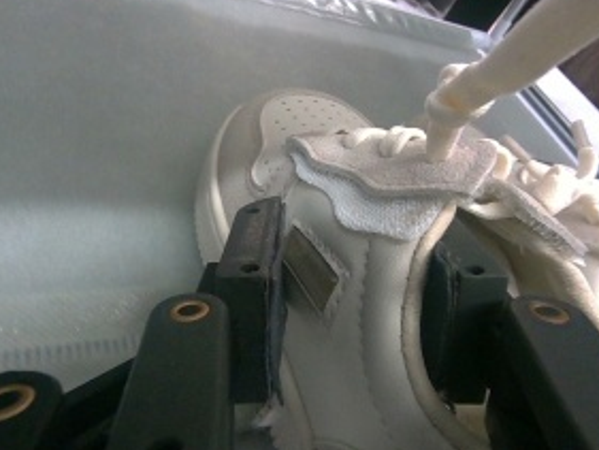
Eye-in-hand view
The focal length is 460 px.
Prompt: I'd like the distance from the camera to pixel (x=24, y=131).
Response: 153 millimetres

Prompt: 90 millimetres — is pixel (x=65, y=323) closer than that to the camera? Reply YES or NO.
Response: NO

Prompt: Distance from camera to pixel (x=160, y=188): does it exceed 300 millimetres? Reply YES or NO.
Response: NO

Prompt: When you look at this picture and think about how far things are from the camera, which would you say is nearer, pixel (x=77, y=288) or pixel (x=207, y=105)?
Response: pixel (x=77, y=288)

Prompt: depth from camera for pixel (x=555, y=77)
Response: 430 millimetres

Prompt: Estimate the camera's range to pixel (x=11, y=233).
Response: 129 millimetres

